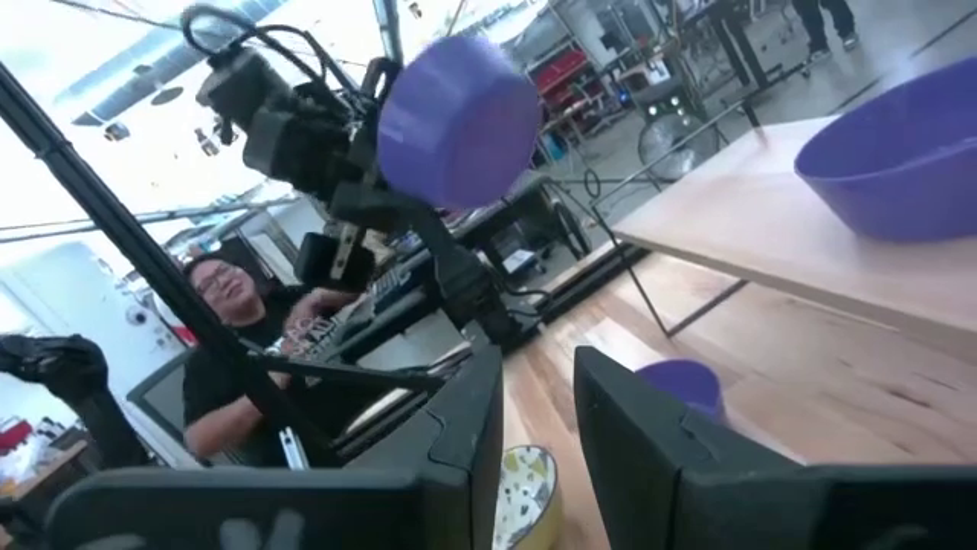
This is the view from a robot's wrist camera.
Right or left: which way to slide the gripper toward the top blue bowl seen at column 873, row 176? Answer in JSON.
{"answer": "right"}
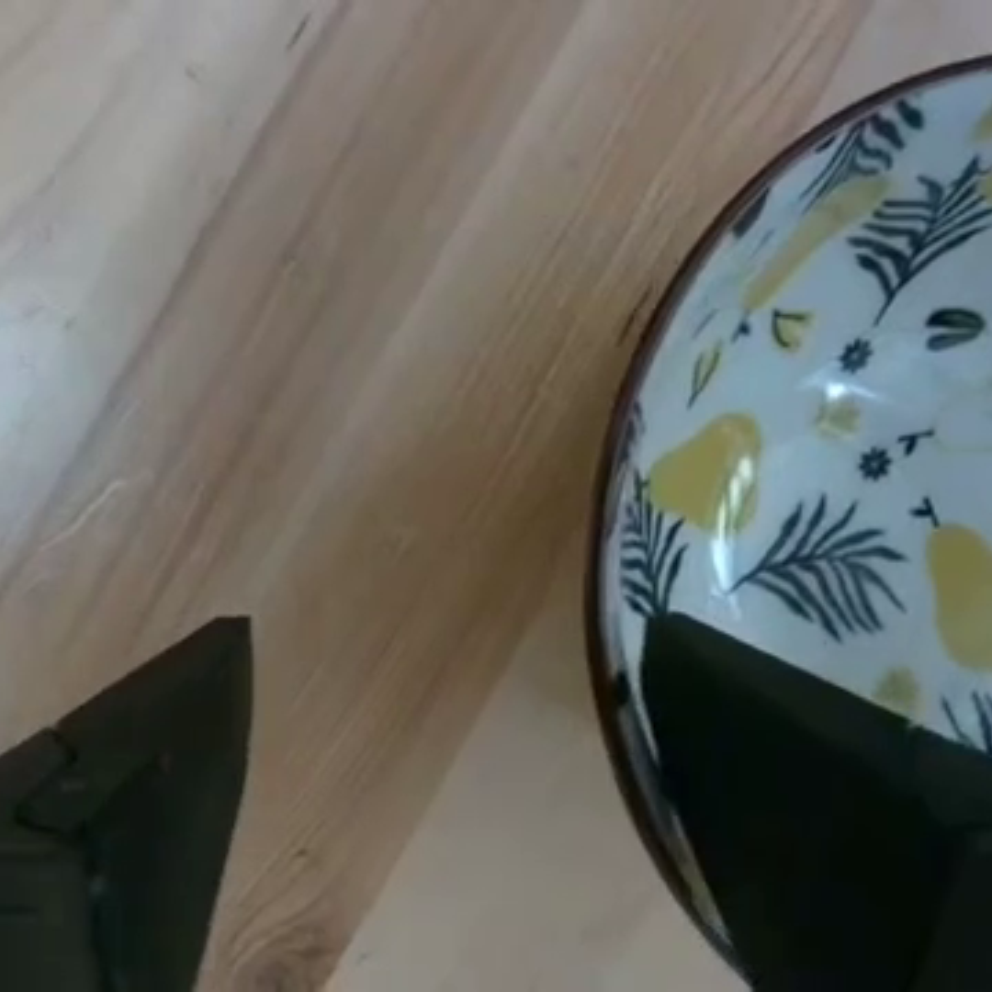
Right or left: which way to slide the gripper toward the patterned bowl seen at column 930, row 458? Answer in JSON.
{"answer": "right"}
